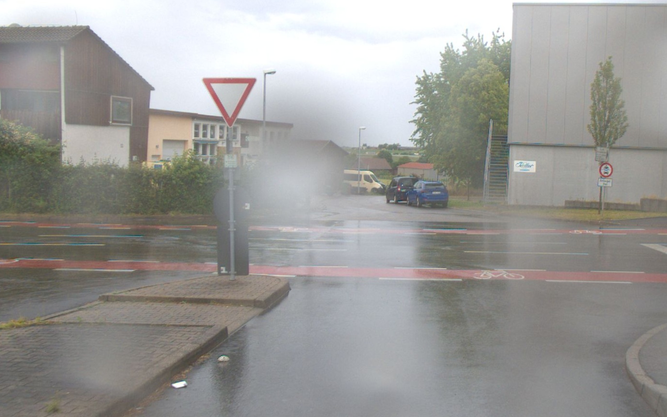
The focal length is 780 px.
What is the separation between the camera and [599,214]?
32.0 metres

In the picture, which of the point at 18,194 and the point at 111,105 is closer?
the point at 18,194

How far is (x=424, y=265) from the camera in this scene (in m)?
16.3

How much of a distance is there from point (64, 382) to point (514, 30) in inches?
1571

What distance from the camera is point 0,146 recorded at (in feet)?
99.6

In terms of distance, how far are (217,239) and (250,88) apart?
21.9 meters

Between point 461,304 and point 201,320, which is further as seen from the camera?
point 461,304

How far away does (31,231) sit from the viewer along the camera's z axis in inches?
1207

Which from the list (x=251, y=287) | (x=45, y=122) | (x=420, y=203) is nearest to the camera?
(x=251, y=287)

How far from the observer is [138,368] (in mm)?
6448

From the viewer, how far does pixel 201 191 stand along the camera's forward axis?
32.7m

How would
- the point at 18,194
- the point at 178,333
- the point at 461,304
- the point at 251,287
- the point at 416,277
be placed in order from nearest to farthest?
the point at 178,333
the point at 461,304
the point at 251,287
the point at 416,277
the point at 18,194

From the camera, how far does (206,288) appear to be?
38.2 feet

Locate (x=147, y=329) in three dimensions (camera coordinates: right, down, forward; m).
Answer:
(-1.91, 1.18, 8.17)

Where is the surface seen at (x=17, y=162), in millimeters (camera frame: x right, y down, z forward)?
(-12084, -1701, 30711)

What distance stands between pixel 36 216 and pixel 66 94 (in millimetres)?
10825

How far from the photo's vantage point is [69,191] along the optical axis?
30.5 metres

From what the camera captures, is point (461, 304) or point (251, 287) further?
point (251, 287)

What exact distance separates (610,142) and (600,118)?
116 cm

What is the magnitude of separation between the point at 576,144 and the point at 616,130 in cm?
229

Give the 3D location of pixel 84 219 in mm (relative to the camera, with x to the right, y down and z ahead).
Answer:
(-9343, 373, 29979)

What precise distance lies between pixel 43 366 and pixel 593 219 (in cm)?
2670

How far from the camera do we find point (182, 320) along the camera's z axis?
9.16 metres
